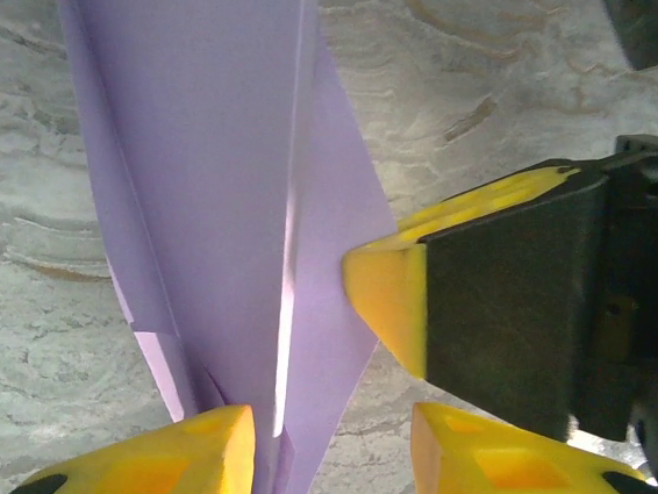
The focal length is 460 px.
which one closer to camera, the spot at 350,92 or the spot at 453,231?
the spot at 453,231

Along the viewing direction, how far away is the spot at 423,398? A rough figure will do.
18 cm

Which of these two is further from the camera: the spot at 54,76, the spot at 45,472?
the spot at 54,76

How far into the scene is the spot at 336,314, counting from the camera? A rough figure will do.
14 cm

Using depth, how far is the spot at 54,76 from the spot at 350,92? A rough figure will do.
8 cm

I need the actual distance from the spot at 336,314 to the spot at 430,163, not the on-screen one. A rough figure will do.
6 cm

